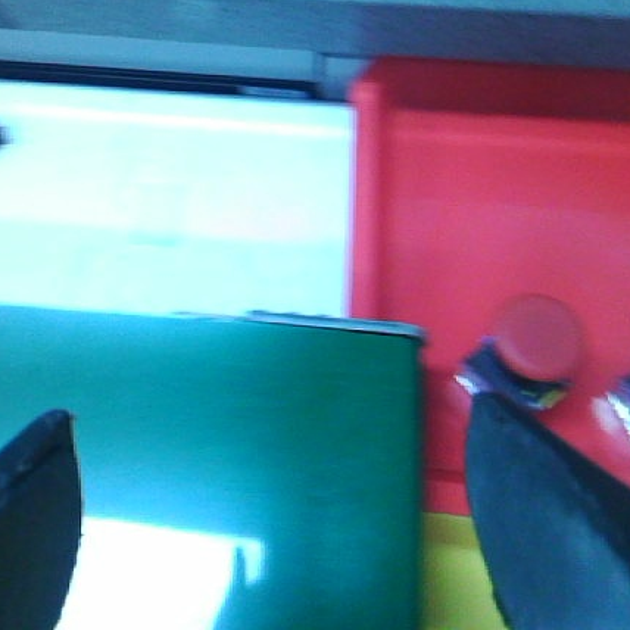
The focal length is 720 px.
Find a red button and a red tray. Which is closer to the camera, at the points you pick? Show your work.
Red button: at (536, 328), depth ≈ 29.8 cm
Red tray: at (582, 187), depth ≈ 41.0 cm
Comparison: 29.8 < 41.0
Closer to the camera: red button
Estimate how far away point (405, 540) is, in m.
0.276
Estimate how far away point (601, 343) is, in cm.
37.2
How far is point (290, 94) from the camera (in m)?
0.450
